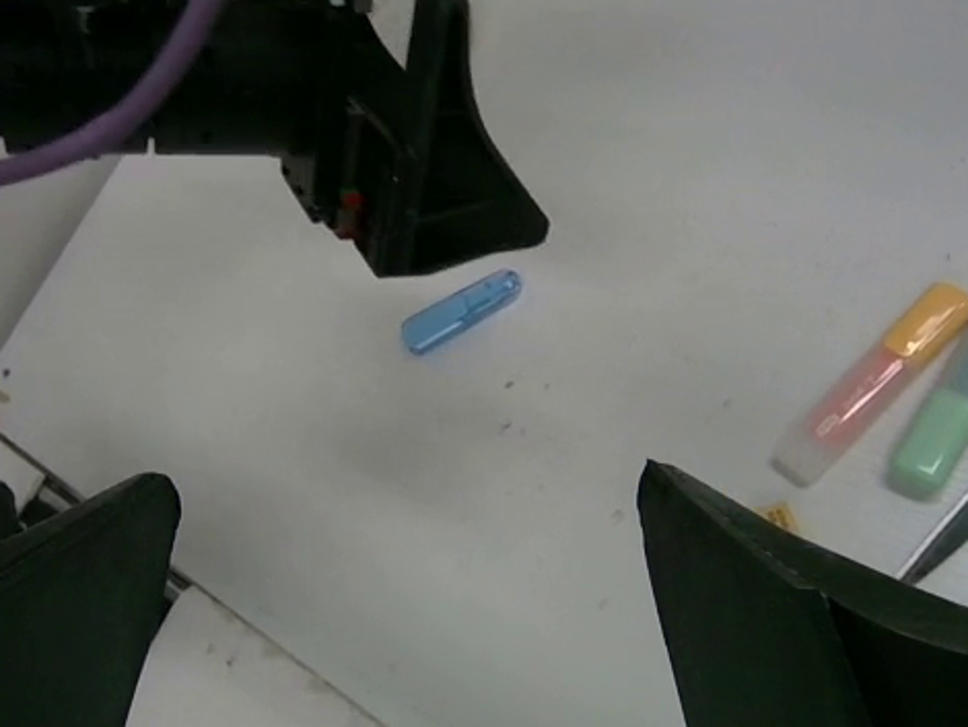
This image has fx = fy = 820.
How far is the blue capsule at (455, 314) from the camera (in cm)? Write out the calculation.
True span ~ 8.6 cm
Edge pixels: (404, 342), (520, 280)
Apparent span = sqrt((520 - 404)**2 + (342 - 280)**2) = 132 px
Distance = focal length * true span / apparent span = 820 * 8.6 / 132 = 53.4 cm
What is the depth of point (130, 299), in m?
0.716
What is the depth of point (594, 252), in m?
0.507
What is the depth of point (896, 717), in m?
0.067
